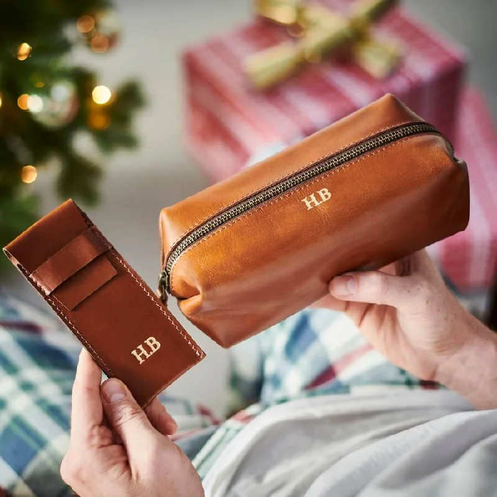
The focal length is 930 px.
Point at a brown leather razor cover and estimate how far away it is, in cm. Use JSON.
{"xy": [104, 302], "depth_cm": 65.9}
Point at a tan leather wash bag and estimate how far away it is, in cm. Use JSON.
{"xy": [311, 219], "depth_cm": 66.2}
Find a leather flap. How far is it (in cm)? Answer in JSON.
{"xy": [62, 255], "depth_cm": 64.9}
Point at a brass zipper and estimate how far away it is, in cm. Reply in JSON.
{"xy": [291, 184], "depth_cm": 66.8}
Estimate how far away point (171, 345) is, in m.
0.668
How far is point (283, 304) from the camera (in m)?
0.702
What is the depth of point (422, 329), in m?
0.715
